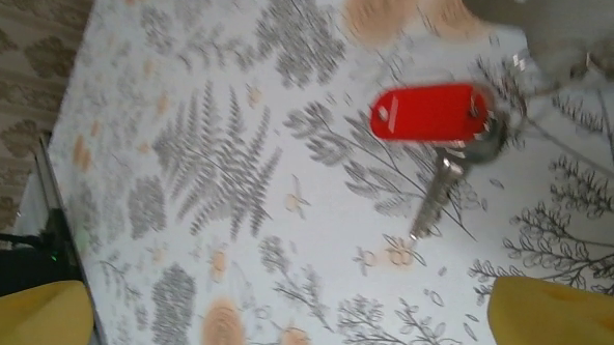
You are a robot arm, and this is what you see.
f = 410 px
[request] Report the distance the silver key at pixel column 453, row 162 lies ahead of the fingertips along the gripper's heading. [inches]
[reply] Roughly 2.2 in.
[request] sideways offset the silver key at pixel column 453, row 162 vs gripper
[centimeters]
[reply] Close to 5.9 cm right.
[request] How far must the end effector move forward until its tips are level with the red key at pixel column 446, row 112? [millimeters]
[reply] Approximately 66 mm.
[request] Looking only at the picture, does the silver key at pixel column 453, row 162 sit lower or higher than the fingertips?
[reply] The silver key at pixel column 453, row 162 is higher in the picture.
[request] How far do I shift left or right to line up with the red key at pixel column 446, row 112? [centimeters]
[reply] Roughly 5.7 cm right for the red key at pixel column 446, row 112.
